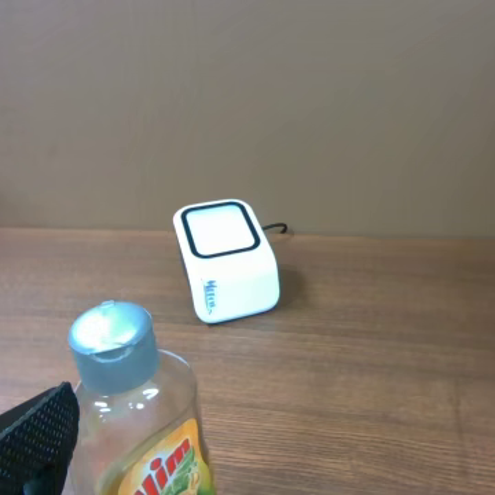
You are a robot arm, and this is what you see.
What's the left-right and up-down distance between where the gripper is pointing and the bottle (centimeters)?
Left 6.2 cm and down 8.0 cm

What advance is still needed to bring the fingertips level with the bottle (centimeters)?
5.7 cm

